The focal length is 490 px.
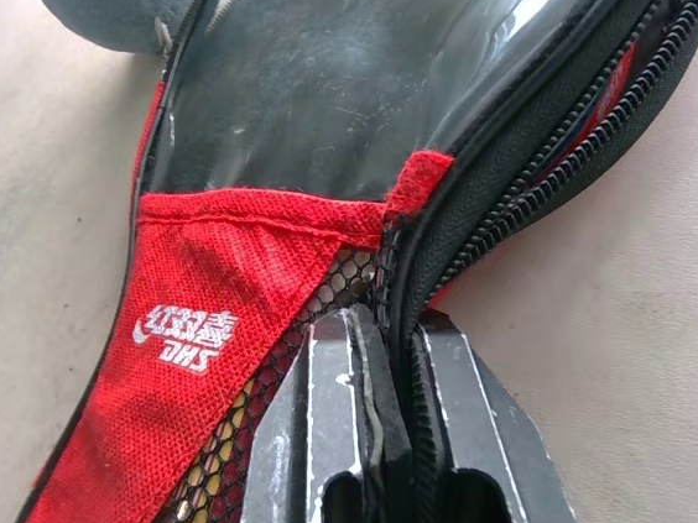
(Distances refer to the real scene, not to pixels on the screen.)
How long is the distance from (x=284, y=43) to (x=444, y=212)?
0.300ft

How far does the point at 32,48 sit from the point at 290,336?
33.3cm

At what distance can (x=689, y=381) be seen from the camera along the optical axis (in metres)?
0.088

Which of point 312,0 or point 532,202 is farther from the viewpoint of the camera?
point 312,0

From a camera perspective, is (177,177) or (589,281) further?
(177,177)

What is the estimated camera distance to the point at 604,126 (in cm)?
8.7

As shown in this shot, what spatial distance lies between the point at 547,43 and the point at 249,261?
0.071 meters

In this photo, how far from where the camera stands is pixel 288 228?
10.6 cm

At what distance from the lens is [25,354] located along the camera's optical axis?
0.181 m

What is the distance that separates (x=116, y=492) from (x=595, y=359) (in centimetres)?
10.0

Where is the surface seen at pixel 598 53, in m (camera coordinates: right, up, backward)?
(0.044, 0.036, -0.087)

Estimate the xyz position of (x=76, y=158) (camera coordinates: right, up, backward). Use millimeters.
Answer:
(-131, 49, -227)

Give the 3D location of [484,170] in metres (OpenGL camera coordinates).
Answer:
(0.023, 0.016, -0.086)

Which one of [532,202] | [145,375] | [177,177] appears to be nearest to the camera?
[532,202]

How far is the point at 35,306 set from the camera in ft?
0.624

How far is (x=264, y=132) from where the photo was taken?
5.15 inches

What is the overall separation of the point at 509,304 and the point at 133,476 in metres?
0.086

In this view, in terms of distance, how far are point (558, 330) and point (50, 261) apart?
0.196m

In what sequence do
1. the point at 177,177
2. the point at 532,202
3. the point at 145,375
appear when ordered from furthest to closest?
the point at 177,177 > the point at 145,375 > the point at 532,202

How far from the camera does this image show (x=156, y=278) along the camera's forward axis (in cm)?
12.2

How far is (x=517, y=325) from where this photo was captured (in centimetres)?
10.3

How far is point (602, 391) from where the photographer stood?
3.64 inches
